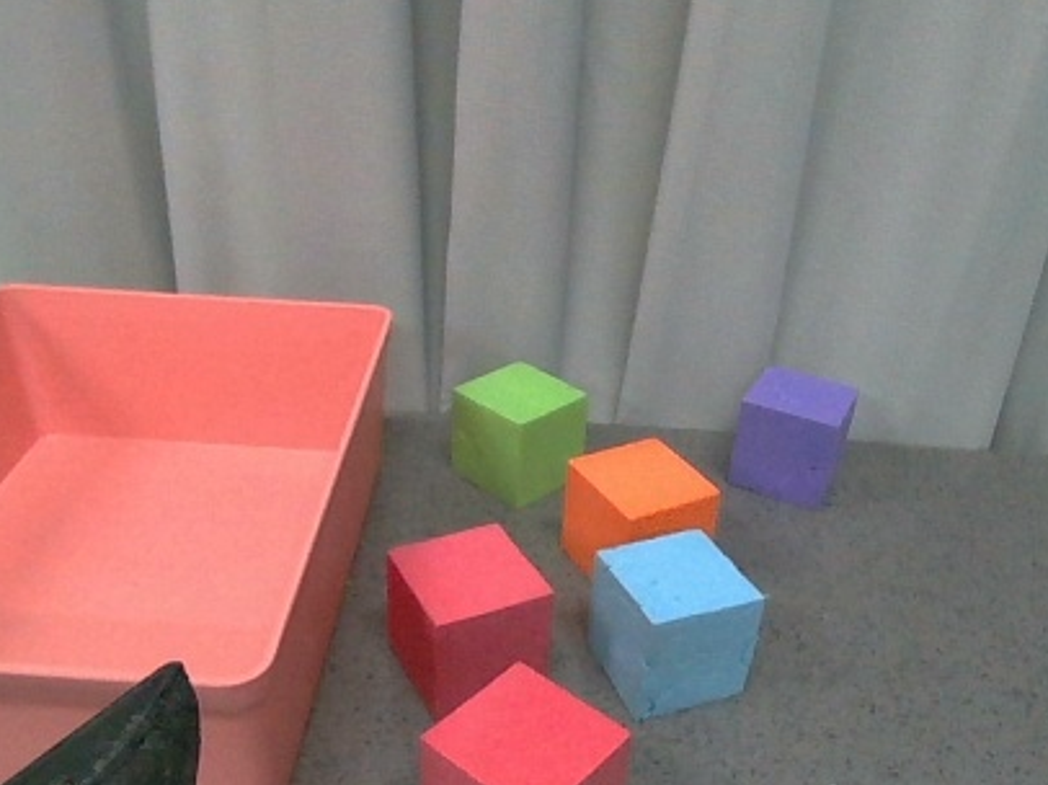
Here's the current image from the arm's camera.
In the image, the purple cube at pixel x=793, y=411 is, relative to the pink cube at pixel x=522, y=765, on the right.
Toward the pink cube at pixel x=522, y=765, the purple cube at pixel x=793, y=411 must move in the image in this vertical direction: down.
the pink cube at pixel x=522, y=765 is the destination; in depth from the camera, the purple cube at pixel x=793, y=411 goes closer
